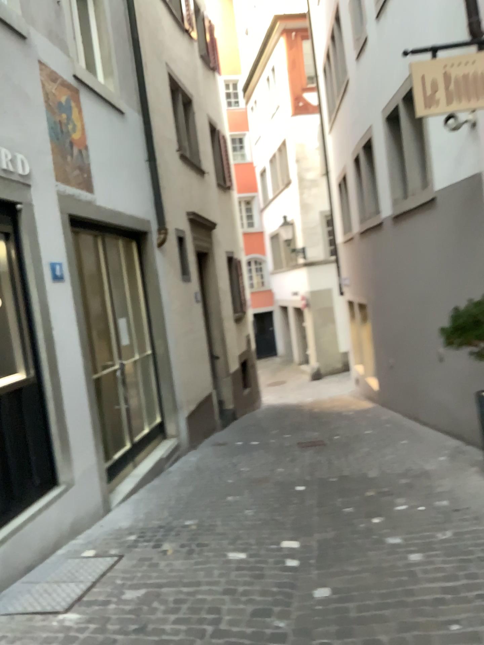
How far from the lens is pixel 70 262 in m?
4.40

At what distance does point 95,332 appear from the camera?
4.77 meters

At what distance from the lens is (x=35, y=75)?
4016 millimetres

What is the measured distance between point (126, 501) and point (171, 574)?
5.67 ft

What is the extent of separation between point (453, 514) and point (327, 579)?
1.16 meters

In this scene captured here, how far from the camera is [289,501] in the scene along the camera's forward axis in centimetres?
426

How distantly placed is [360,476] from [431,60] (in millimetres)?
3377

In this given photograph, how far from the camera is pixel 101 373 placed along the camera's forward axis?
4.69 metres

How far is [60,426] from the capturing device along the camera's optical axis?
13.1 ft

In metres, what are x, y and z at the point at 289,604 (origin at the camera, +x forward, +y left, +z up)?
(2.63, -0.24, -1.41)

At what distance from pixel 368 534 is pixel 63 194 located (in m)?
3.40

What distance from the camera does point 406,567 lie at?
2.87 meters

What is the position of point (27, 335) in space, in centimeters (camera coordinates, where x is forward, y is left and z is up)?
(387, 152, -14)

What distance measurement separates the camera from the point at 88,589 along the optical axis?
9.89ft

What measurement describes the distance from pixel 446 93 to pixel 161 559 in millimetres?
3740

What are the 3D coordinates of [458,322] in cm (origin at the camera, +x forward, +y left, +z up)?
(423, -171, -6)

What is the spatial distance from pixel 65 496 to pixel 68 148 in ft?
9.16

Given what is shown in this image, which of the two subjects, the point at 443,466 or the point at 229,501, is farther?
the point at 443,466

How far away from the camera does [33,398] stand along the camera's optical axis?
147 inches
